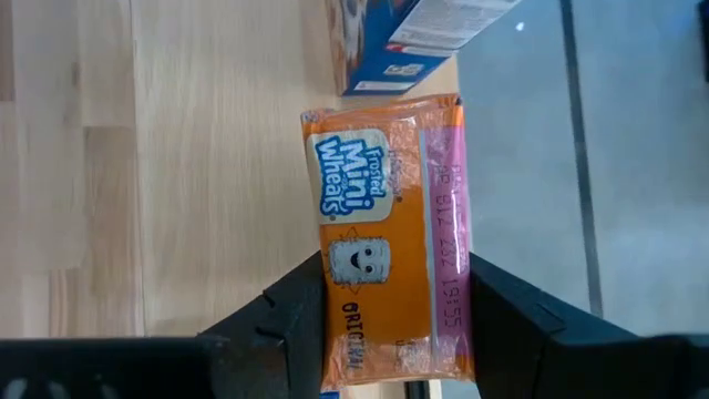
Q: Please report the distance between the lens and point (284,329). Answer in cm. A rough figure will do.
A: 6 centimeters
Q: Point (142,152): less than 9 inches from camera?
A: Yes
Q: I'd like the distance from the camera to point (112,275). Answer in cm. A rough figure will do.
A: 30 centimeters
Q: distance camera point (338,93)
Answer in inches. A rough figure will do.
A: 8 inches
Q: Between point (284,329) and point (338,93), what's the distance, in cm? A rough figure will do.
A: 18 centimeters
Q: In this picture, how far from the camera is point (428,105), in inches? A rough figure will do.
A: 3 inches
